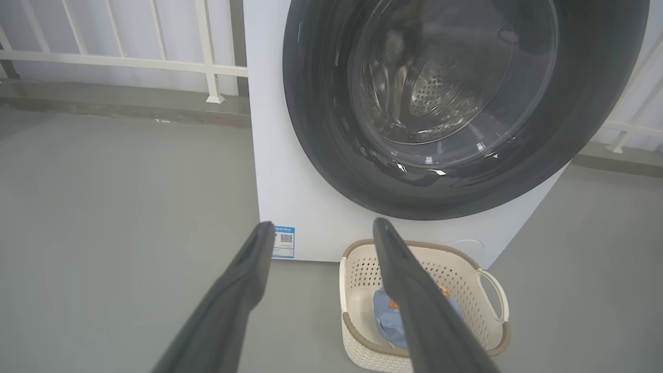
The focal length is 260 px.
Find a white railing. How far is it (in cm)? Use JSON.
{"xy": [208, 68], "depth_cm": 112.9}
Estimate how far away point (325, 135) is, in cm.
39.5
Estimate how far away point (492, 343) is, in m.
0.425
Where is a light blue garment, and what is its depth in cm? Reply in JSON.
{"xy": [387, 315], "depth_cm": 47.7}
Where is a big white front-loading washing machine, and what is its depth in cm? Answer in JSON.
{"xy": [431, 101], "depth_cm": 43.9}
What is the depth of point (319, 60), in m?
0.336
